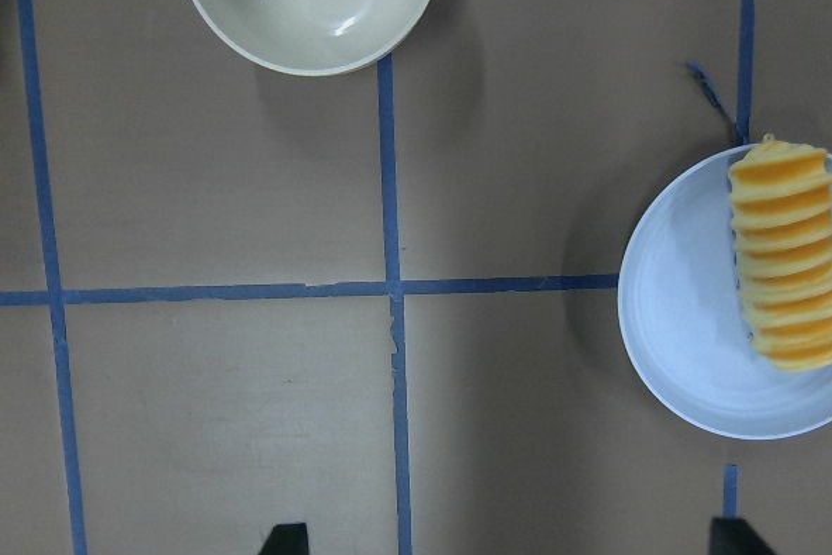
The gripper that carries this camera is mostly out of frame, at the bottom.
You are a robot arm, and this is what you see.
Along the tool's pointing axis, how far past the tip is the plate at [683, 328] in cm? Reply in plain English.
The along-axis distance from the fingertips to the plate at [683, 328] works out to 30.5 centimetres.
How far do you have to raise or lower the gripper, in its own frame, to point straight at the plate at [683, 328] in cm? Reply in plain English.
In the gripper's frame, the plate at [683, 328]'s up/down displacement from the approach line is 0.3 centimetres up.
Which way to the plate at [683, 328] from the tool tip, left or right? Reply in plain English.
The lateral correction needed for the plate at [683, 328] is to the right.
